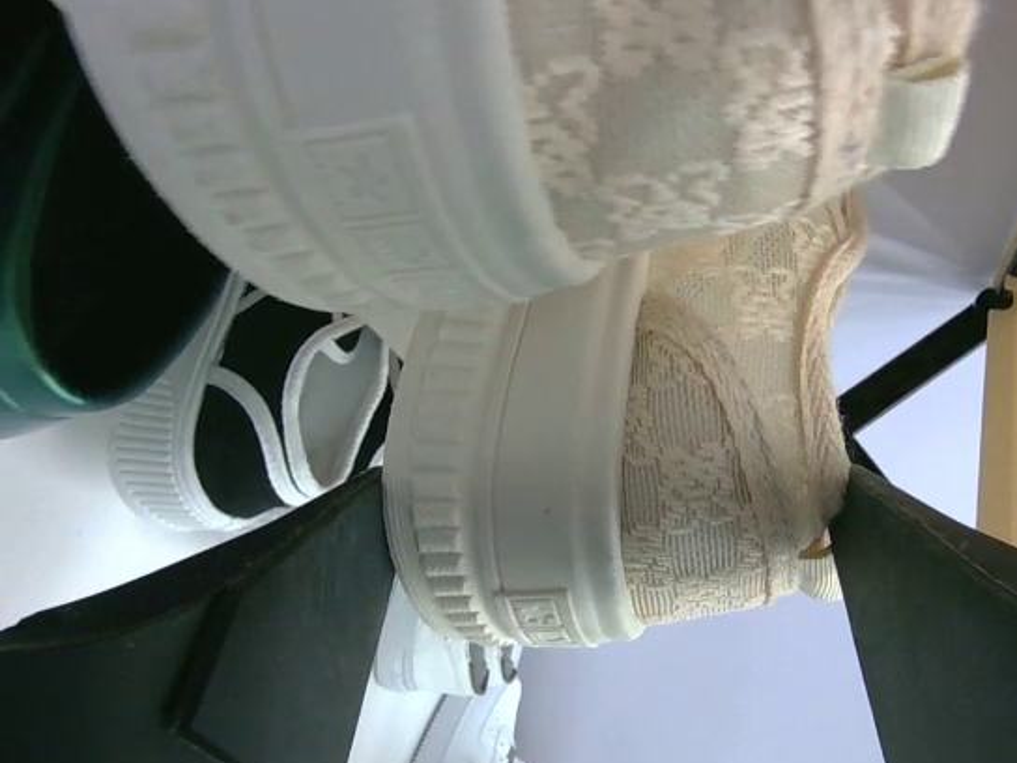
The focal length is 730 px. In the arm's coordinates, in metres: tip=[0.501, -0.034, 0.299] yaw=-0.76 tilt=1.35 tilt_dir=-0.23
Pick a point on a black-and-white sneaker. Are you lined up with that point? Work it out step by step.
Black-and-white sneaker: pixel (268, 414)
Going straight down, the gripper lands at: (77, 416)
Error right in the picture ≈ 0.100 m
Error up in the picture ≈ -0.043 m
Picture right, in the arm's axes = (cos(yaw), sin(yaw)) = (cos(-0.76), sin(-0.76)) = (0.725, -0.689)
Picture up, in the arm's axes = (-sin(yaw), cos(yaw)) = (0.689, 0.725)
Move = error right * picture right + error up * picture up = 0.100 * (0.725, -0.689) + (-0.043) * (0.689, 0.725) = (0.043, -0.100) m
New position = tip + move = (0.501, -0.034) + (0.043, -0.100) = (0.544, -0.134) m
Length of the move = sqrt(0.043^2 + (-0.100)^2) = 0.109 m
Lined up (within 0.02 m)? 0.109 >= 0.02, so no
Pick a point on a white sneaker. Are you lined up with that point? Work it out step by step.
White sneaker: pixel (430, 124)
Going straight down, the gripper lands at: (77, 416)
Error right in the picture ≈ -0.059 m, ignoring height (the point only appears right of the landing spot because of the viewpoint)
Error up in the picture ≈ 0.069 m
Picture right, in the arm's axes = (cos(yaw), sin(yaw)) = (cos(-0.76), sin(-0.76)) = (0.725, -0.689)
Picture up, in the arm's axes = (-sin(yaw), cos(yaw)) = (0.689, 0.725)
Move = error right * picture right + error up * picture up = -0.059 * (0.725, -0.689) + 0.069 * (0.689, 0.725) = (0.005, 0.091) m
New position = tip + move = (0.501, -0.034) + (0.005, 0.091) = (0.506, 0.057) m
Length of the move = sqrt(0.005^2 + 0.091^2) = 0.091 m
Lined up (within 0.02 m)? 0.091 >= 0.02, so no
